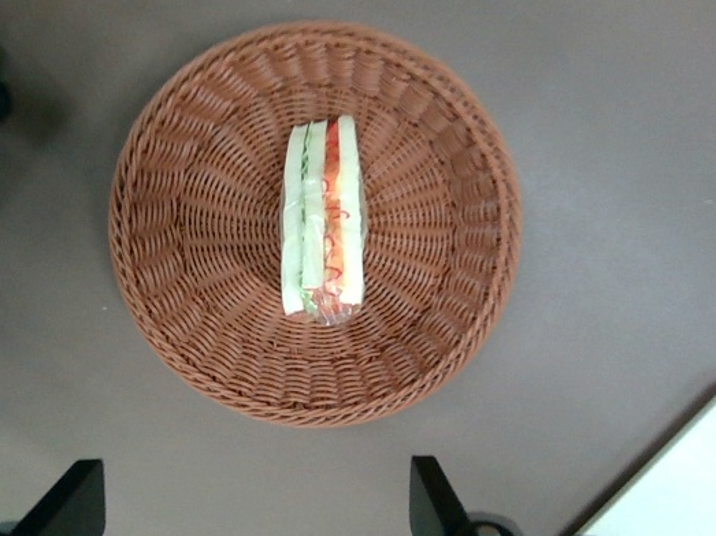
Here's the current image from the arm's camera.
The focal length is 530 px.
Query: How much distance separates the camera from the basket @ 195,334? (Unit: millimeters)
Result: Its depth is about 416 millimeters.
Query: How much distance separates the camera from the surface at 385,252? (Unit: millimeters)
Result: Its depth is about 421 millimeters.
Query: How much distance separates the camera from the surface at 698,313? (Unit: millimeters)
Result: Its depth is about 463 millimeters.
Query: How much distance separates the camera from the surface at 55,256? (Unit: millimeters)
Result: Its depth is about 428 millimeters.
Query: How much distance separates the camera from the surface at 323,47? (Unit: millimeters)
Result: Its depth is about 353 millimeters.
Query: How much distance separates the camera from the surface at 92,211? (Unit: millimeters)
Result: Its depth is about 420 millimeters.
